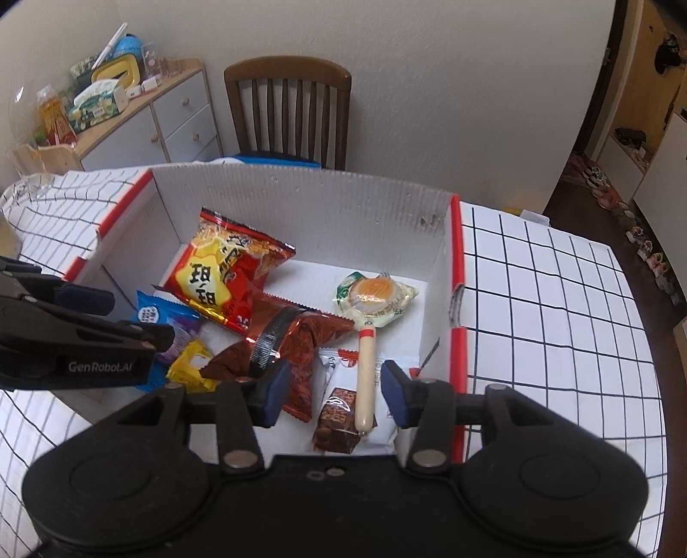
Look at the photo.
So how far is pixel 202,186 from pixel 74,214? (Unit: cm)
34 centimeters.
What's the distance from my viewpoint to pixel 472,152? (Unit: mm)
939 millimeters.
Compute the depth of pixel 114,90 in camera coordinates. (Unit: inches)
21 inches.
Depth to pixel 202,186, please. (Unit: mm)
263 millimeters.
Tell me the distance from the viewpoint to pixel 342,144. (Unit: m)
0.89 meters.
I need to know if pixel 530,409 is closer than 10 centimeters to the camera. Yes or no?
Yes.
